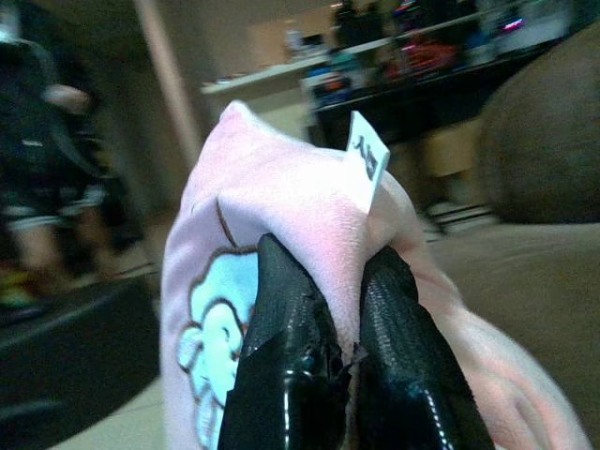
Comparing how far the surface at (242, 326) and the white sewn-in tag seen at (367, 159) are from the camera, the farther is the surface at (242, 326).
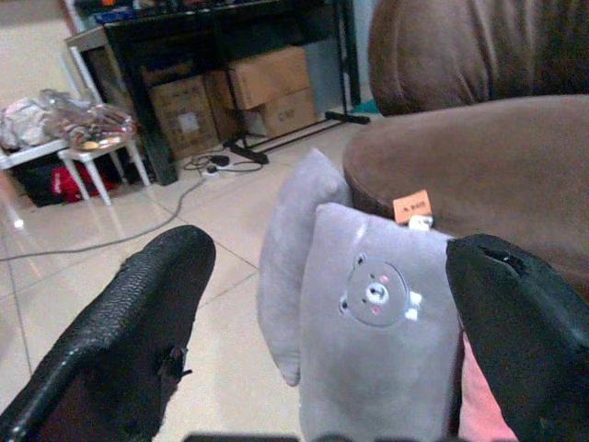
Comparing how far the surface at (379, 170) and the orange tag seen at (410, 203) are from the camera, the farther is the surface at (379, 170).
